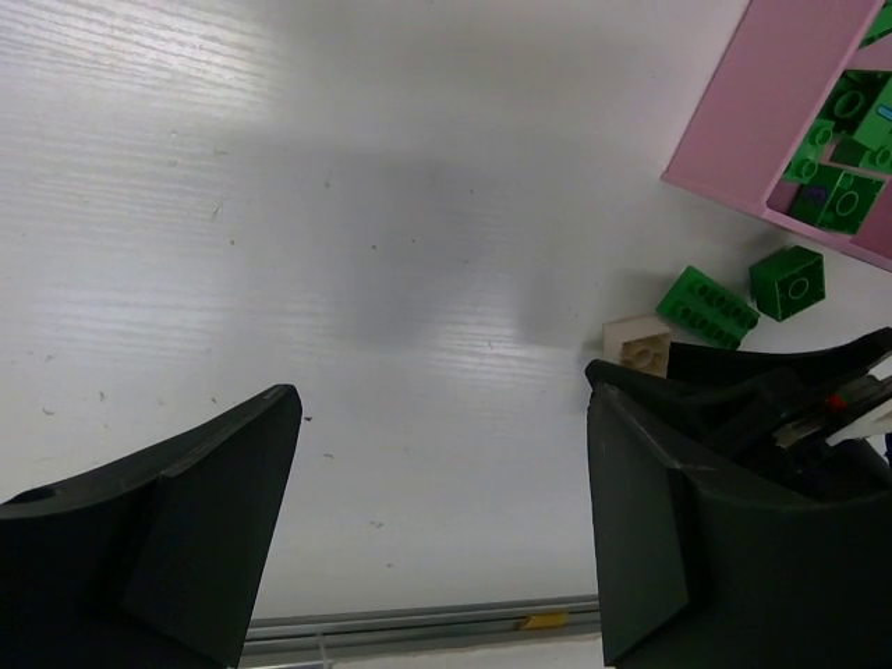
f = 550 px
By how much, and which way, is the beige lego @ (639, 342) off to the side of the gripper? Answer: right 116 mm
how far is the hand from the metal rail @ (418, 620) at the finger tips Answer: 318 mm
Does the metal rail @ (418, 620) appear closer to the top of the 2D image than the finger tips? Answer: no
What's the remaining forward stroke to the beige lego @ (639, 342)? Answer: 118 mm
